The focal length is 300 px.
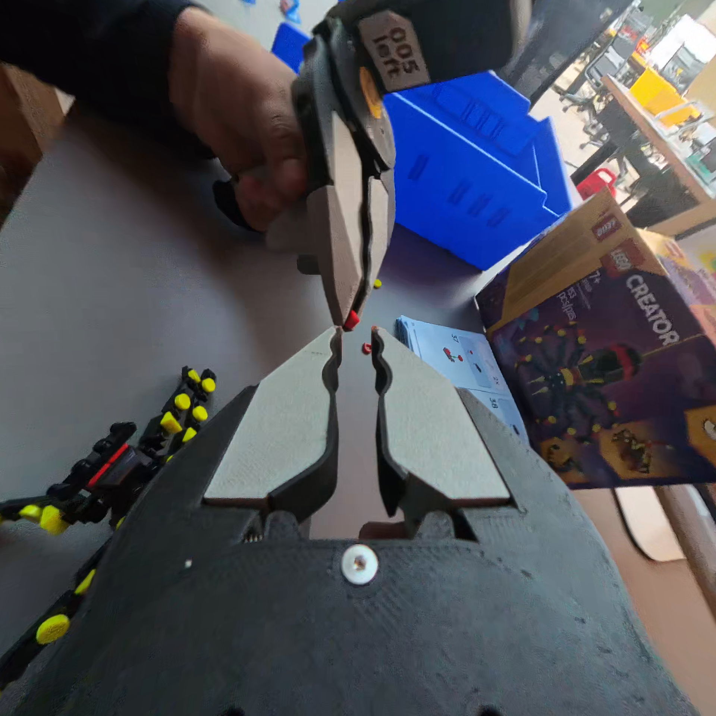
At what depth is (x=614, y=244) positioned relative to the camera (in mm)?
209

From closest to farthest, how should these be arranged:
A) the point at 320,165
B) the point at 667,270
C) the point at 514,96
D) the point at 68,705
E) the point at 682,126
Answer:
the point at 68,705 → the point at 320,165 → the point at 667,270 → the point at 514,96 → the point at 682,126

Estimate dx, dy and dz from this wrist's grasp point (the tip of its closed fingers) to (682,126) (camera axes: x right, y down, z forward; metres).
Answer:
(1.616, -1.134, 1.340)

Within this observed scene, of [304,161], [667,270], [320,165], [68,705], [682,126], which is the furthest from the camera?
[682,126]

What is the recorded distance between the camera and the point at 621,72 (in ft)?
11.977

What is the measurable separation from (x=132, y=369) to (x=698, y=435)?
0.324 meters

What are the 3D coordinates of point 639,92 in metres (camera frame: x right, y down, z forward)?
(1.551, -1.463, 1.654)

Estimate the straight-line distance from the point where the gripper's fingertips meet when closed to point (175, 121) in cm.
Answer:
21.4

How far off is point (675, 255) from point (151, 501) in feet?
1.014

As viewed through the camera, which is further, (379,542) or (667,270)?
(667,270)

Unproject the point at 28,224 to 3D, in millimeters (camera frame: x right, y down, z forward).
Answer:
(-204, -83, 186)

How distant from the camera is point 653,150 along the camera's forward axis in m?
1.550

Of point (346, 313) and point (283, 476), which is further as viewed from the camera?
point (346, 313)

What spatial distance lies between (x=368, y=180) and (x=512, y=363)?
0.208 metres

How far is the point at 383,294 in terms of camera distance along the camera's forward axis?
28.1 centimetres

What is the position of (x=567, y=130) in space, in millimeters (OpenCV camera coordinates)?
(2559, -2777, 3671)

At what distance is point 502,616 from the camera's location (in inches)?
1.74

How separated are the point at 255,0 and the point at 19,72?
63.5cm

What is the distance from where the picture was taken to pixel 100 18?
179 mm

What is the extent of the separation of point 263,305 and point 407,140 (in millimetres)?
187

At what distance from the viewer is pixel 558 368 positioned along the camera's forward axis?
0.241 metres

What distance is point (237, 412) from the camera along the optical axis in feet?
0.280

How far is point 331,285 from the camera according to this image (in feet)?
0.481

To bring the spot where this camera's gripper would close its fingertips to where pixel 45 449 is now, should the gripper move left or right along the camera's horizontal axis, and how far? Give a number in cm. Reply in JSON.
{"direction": "left", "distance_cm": 15.1}

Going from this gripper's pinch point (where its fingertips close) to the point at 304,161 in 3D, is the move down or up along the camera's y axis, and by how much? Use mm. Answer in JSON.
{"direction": "up", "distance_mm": 93}

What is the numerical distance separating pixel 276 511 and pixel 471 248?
34.7 centimetres

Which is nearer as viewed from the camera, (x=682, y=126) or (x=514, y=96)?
(x=514, y=96)
